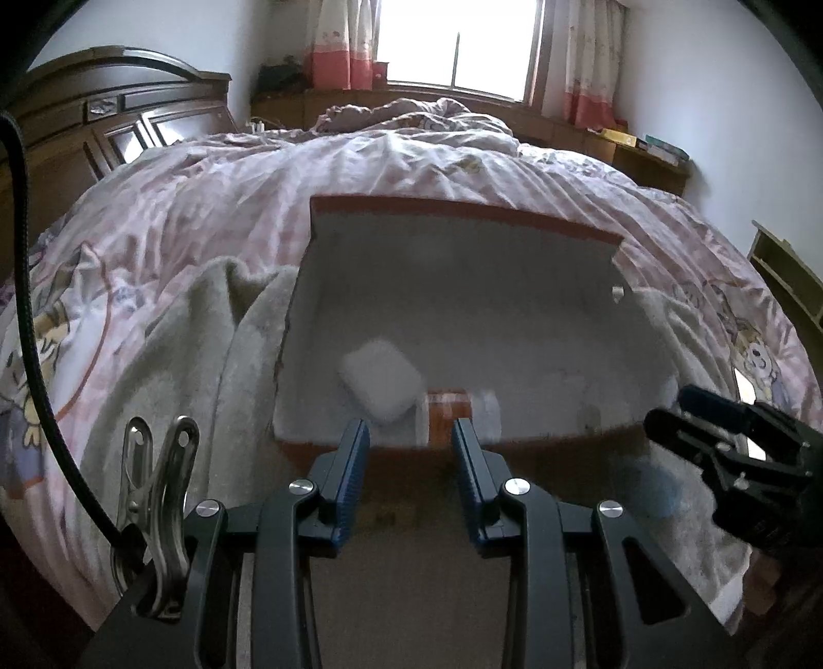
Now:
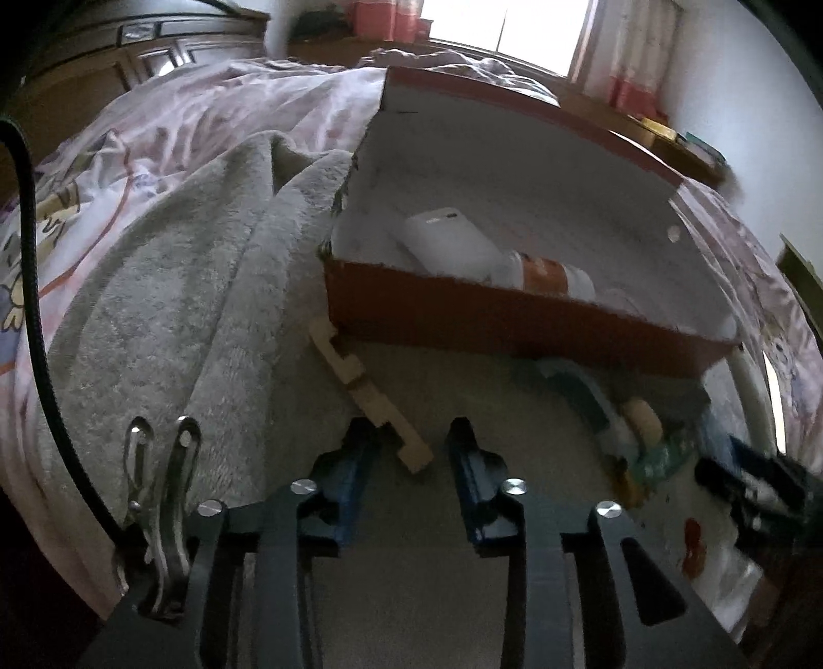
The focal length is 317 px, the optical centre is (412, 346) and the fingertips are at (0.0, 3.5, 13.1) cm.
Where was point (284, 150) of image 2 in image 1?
[237, 278]
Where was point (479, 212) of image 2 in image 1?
[415, 323]
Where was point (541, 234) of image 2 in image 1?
[476, 335]
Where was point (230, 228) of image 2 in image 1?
[203, 378]
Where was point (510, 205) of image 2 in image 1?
[446, 306]
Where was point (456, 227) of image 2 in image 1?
[385, 363]
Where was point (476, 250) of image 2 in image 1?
[403, 387]
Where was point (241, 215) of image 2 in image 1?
[210, 364]
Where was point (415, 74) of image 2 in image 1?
[336, 201]
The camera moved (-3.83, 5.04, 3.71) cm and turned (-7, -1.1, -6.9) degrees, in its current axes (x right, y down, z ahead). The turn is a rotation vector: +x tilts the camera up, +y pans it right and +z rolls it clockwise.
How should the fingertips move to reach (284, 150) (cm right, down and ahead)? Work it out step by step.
In image 1: (237, 278)
Lens distortion: too large to triangulate
Depth ≈ 20.7 cm
Right of the camera ≈ -10.4 cm
Down from the camera ≈ -16.0 cm
From the fingertips = (right, down, depth) − fingertips = (-10.4, -16.0, 20.7) − (0.0, 3.5, 13.1) = (-10.4, -19.5, 7.6) cm
Is that point where the fingertips would close? no
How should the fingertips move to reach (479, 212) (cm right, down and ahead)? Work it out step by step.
In image 1: (415, 323)
Lens distortion: too large to triangulate
Depth ≈ 21.4 cm
Right of the camera ≈ 4.9 cm
Down from the camera ≈ -9.8 cm
From the fingertips = (right, down, depth) − fingertips = (4.9, -9.8, 21.4) − (0.0, 3.5, 13.1) = (4.9, -13.3, 8.3) cm
Is that point where the fingertips would close? no
